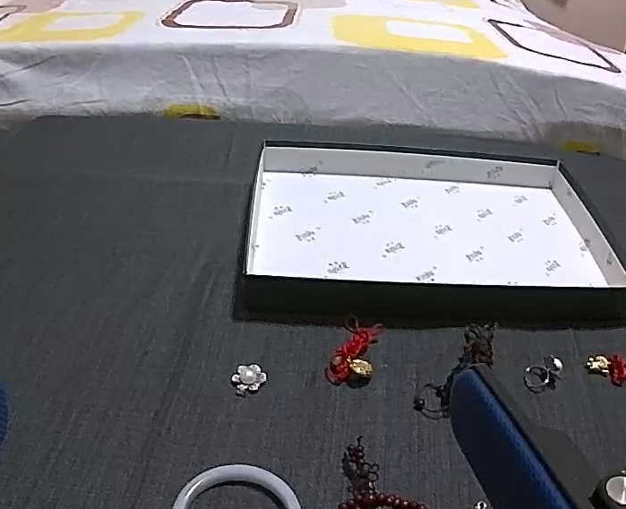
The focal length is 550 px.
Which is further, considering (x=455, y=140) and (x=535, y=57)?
(x=535, y=57)

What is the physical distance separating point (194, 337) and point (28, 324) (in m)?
0.13

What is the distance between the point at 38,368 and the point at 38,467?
81 mm

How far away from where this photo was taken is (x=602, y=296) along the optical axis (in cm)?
39.9

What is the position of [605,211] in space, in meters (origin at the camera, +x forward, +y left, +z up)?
(0.570, -0.342, 0.044)

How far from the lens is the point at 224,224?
1.609 feet

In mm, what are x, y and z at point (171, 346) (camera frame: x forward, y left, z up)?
(368, 97, -64)

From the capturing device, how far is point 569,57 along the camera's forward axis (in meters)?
0.80

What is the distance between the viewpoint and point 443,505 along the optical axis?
289 mm

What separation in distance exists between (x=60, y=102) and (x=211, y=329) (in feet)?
1.71

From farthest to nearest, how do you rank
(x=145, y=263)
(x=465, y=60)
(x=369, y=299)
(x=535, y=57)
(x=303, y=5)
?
(x=303, y=5)
(x=535, y=57)
(x=465, y=60)
(x=145, y=263)
(x=369, y=299)

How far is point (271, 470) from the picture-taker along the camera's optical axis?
30.1 centimetres

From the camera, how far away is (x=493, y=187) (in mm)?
571

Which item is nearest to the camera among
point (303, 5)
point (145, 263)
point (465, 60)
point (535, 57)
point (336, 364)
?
point (336, 364)

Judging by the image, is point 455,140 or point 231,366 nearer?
point 231,366

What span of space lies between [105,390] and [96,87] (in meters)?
0.54

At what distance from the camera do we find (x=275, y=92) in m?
0.72

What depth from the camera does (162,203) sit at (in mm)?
512

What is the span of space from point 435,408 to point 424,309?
82mm

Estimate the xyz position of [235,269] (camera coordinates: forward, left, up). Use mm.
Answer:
(441, 62, -12)

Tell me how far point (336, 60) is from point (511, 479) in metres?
0.69

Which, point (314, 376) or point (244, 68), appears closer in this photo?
point (314, 376)

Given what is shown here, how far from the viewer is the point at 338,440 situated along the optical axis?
1.053 feet
